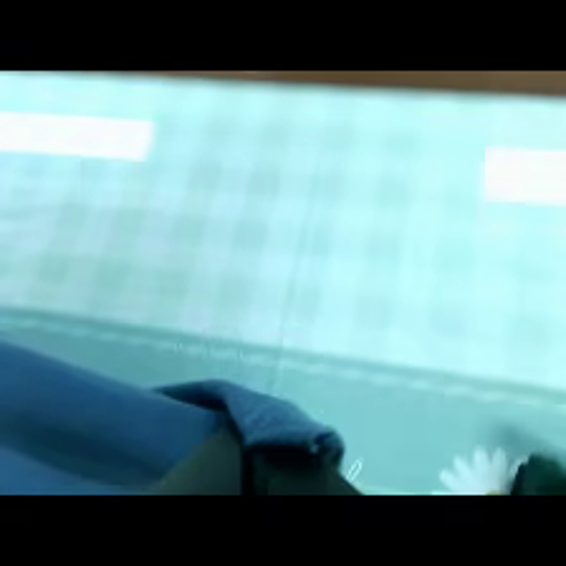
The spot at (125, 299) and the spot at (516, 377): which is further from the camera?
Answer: spot at (125, 299)
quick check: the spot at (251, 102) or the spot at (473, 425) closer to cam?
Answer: spot at (473, 425)
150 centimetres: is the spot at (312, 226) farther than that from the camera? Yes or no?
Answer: No.
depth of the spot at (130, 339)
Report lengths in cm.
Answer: 65.7
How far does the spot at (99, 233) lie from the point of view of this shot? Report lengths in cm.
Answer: 71.5
